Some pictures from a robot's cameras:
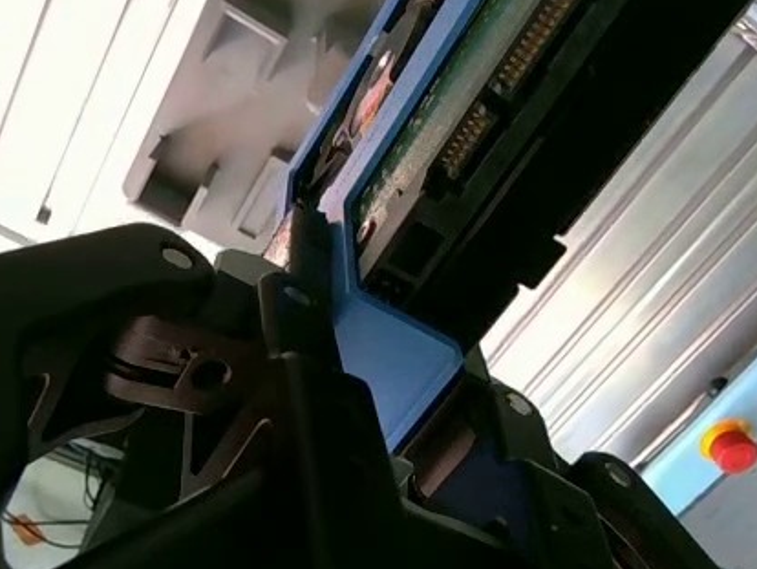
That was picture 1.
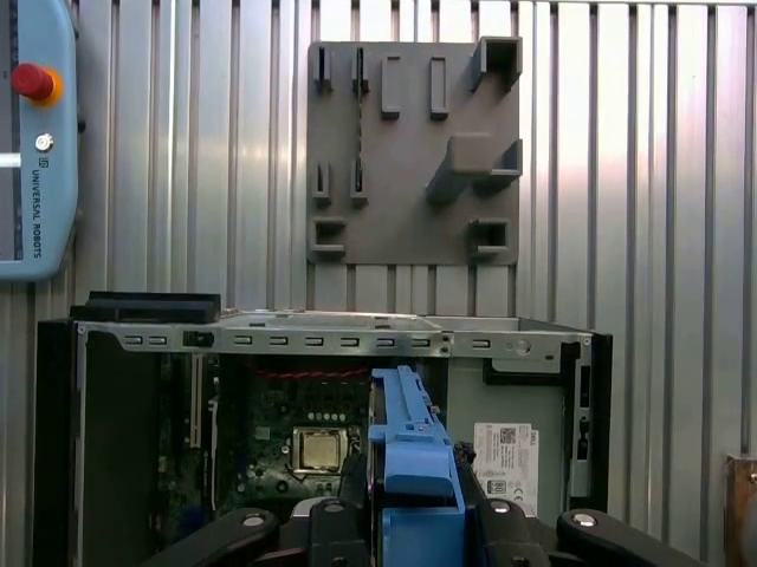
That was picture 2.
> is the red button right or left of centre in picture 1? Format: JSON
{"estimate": "right"}
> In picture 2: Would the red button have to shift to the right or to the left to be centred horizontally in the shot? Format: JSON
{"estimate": "right"}
